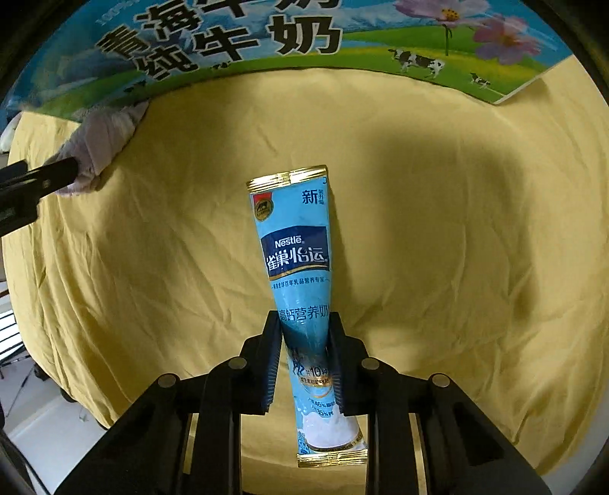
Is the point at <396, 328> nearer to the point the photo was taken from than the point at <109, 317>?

Yes

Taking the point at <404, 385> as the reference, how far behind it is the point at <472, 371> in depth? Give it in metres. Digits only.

0.063

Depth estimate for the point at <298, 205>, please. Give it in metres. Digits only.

0.103

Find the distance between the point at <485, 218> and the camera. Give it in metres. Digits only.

0.110

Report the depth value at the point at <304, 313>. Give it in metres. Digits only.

0.103

